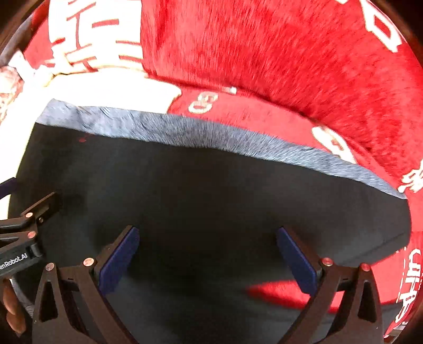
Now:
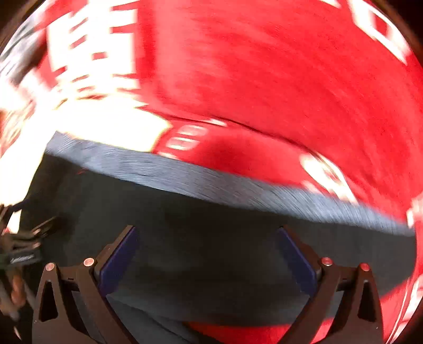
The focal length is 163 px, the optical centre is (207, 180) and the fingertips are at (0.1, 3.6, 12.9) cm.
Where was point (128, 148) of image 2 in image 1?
[142, 110]
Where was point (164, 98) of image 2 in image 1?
[176, 65]
